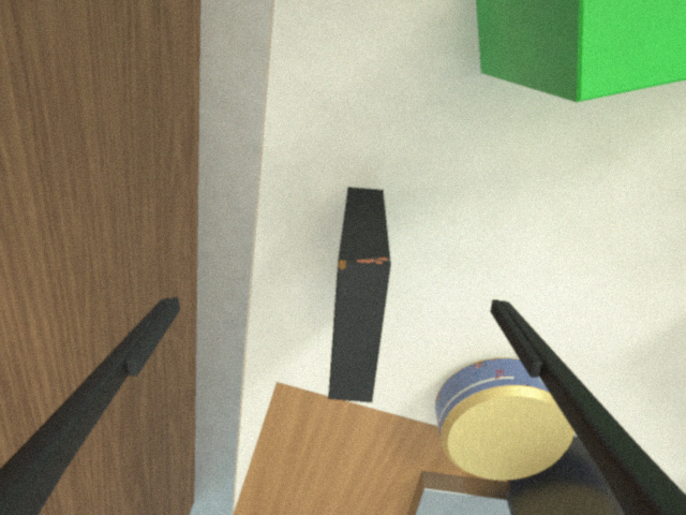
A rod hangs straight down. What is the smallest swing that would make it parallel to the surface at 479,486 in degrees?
0 degrees
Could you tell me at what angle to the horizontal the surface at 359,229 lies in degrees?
90 degrees
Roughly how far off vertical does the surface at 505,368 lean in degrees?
0 degrees
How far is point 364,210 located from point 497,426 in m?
0.169 m
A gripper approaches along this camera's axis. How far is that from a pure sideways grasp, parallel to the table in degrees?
63 degrees
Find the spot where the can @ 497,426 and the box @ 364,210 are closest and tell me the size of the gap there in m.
0.082 m
